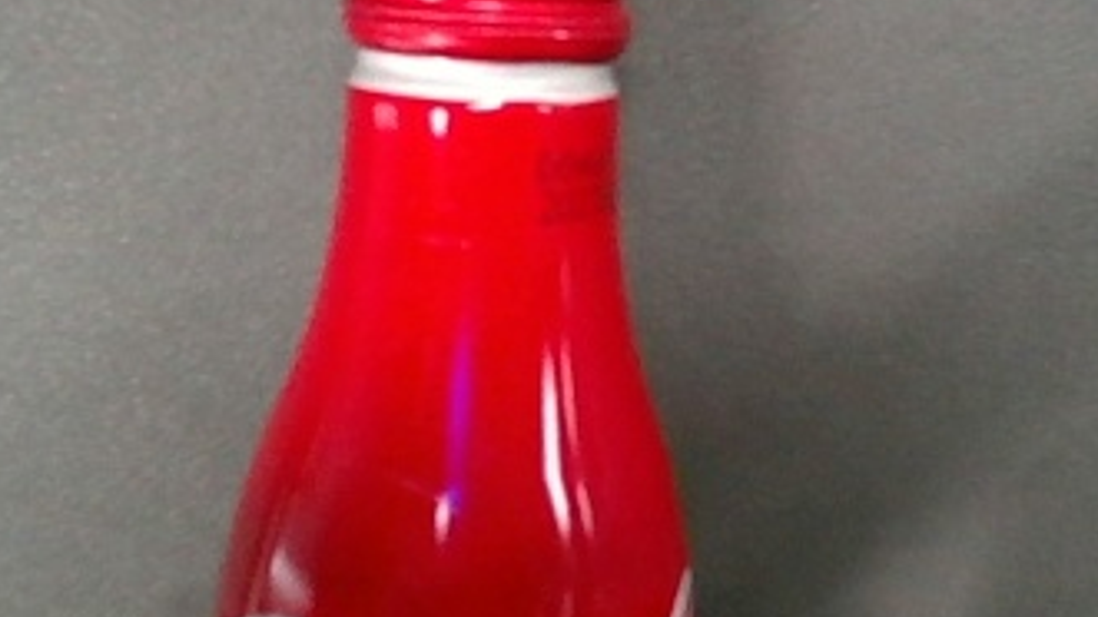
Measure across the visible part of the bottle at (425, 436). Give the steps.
True size: about 4.1 cm
Endpoints: (263, 436), (658, 436)
Size in pixels = 658 - 263 = 395 px
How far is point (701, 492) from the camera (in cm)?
16.0
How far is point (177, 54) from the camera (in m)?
0.153
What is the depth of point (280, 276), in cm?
15.7
